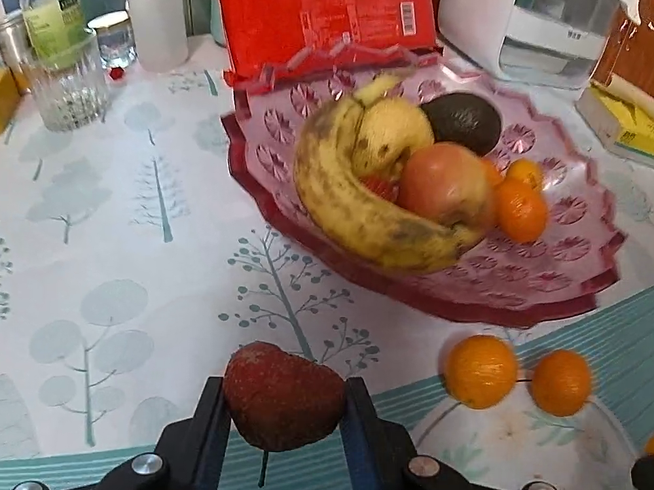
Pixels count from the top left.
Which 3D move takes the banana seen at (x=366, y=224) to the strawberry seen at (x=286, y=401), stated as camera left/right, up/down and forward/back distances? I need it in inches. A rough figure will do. left 2, down 2, back 3
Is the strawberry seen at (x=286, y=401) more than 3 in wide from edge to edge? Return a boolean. False
